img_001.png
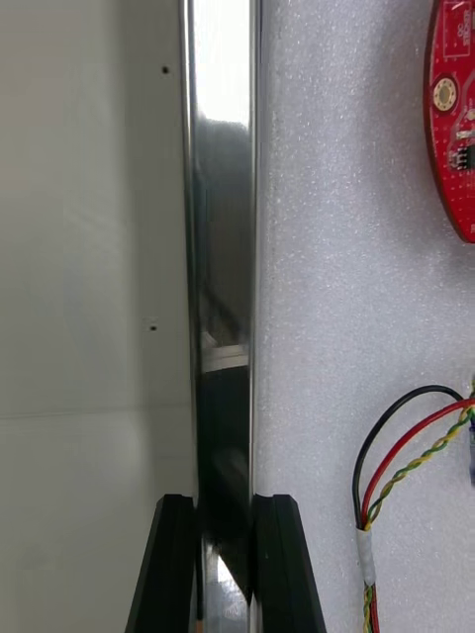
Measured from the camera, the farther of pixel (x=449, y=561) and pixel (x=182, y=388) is pixel (x=449, y=561).
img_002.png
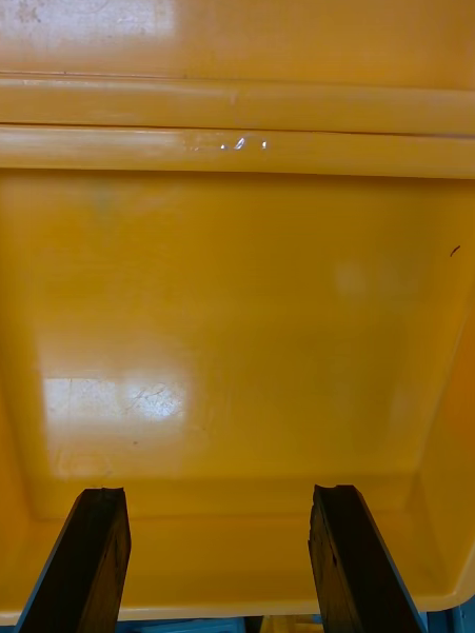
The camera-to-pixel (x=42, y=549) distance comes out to 301 millimeters.
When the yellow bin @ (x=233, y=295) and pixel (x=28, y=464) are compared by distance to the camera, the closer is the yellow bin @ (x=233, y=295).
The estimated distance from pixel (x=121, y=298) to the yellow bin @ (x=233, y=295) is 66 millimeters.
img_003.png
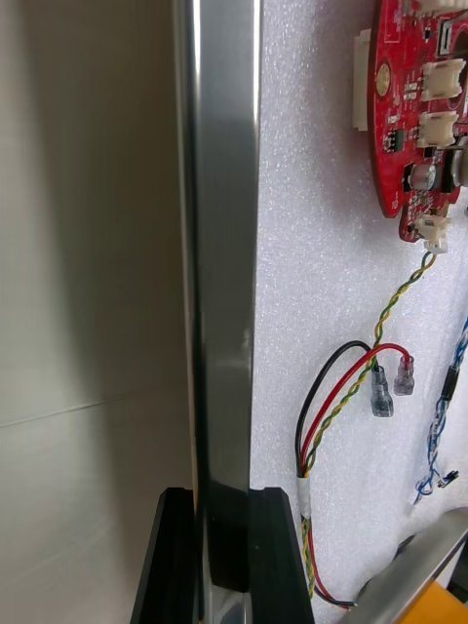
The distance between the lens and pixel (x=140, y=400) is 125 millimeters.
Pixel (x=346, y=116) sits 153 millimeters from the camera.
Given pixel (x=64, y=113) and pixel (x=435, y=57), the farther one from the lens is pixel (x=435, y=57).
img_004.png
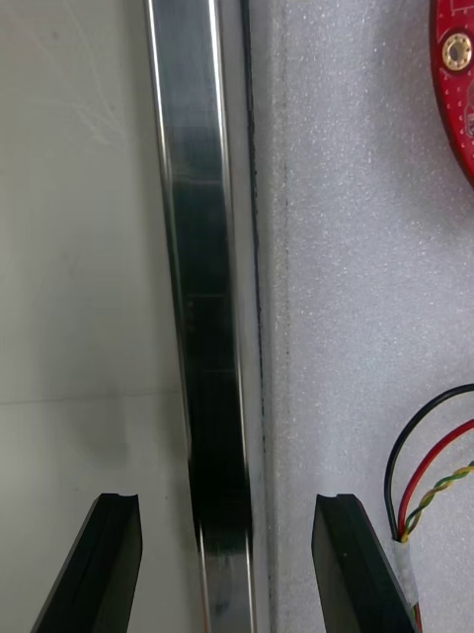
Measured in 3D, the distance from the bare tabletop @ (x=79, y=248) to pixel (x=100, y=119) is 30 millimeters.
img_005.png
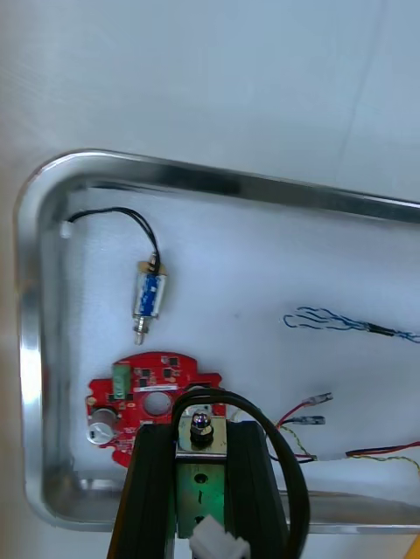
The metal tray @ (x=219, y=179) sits 158 millimeters from the camera.
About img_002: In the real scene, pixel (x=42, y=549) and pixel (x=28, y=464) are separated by 65 millimeters, point to point.
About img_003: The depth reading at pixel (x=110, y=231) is 102 millimeters.
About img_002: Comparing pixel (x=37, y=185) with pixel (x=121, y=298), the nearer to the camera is pixel (x=37, y=185).
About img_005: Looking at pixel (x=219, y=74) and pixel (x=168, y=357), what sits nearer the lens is pixel (x=219, y=74).
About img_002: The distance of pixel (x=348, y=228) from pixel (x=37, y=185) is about 171 millimeters.
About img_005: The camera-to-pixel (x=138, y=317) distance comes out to 196 millimeters.
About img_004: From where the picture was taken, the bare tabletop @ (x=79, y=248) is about 95 millimeters away.
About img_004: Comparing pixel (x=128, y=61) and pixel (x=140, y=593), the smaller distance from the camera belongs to pixel (x=128, y=61).
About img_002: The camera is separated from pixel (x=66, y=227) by 222 millimeters.
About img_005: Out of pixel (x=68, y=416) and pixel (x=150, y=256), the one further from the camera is pixel (x=68, y=416).
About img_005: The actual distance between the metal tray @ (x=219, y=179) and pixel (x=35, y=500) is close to 235 millimeters.
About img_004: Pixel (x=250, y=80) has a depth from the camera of 84 millimeters.
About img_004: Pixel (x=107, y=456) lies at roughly 112 millimeters from the camera.
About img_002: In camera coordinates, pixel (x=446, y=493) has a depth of 298 millimeters.
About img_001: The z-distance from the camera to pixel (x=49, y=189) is 95 millimeters.
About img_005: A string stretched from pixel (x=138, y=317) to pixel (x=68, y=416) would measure 95 millimeters.
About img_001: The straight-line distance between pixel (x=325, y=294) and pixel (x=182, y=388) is 51 millimeters.
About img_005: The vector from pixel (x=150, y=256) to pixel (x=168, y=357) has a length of 68 millimeters.
